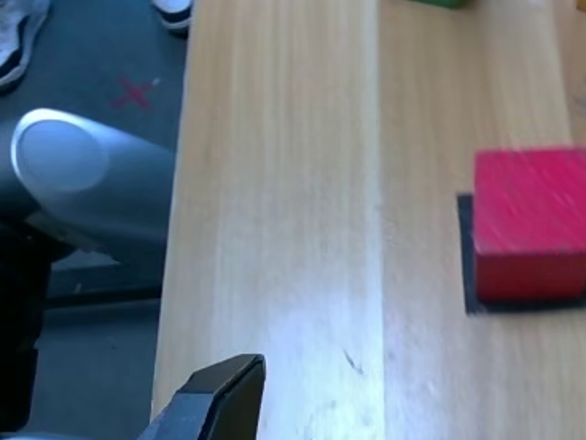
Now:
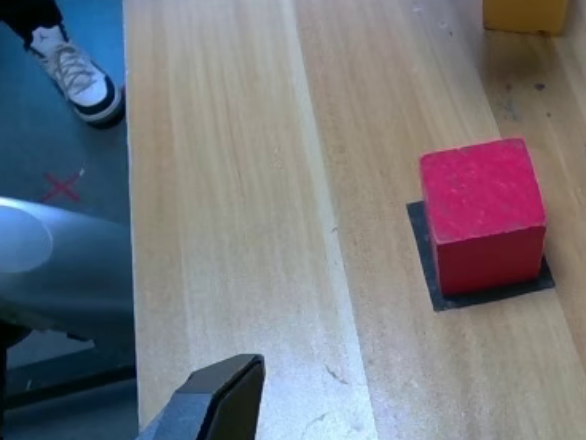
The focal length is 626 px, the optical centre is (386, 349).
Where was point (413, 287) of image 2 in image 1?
[448, 285]
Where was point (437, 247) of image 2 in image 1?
[476, 254]
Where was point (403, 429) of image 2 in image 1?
[412, 432]
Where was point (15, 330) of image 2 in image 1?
[61, 247]
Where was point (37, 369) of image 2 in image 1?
[87, 274]
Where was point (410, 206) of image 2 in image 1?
[460, 197]
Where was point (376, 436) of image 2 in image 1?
[383, 433]
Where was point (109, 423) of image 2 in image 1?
[149, 336]
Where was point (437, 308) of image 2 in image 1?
[469, 310]
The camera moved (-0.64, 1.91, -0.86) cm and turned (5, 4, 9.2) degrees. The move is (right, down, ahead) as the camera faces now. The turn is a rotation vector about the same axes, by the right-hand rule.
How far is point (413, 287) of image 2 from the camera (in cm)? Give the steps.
Same point in image 1: (448, 285)
Lens distortion: small
Without the rotation = (448, 285) rotated by (-5, -4, -9.2) degrees = (397, 334)
Parallax in y = 334 − 287 = 47 px
Pixels from centre = 334 − 349 = -15 px
Depth = (focal length × move down − pixels from centre × move ahead) / parallax = (626 × 1.91 − (-15) × (-0.86)) / 47 = (1195.66 − 12.9) / 47 = 1182.76 / 47 = 25.2 cm
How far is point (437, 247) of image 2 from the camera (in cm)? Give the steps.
Same point in image 1: (476, 254)
Lens distortion: small
Without the rotation = (476, 254) rotated by (-5, -4, -9.2) degrees = (420, 300)
Parallax in y = 300 − 247 = 53 px
Pixels from centre = 300 − 349 = -49 px
Depth = (focal length × move down − pixels from centre × move ahead) / parallax = (626 × 1.91 − (-49) × (-0.86)) / 53 = (1195.66 − 42.14) / 53 = 1153.52 / 53 = 21.8 cm
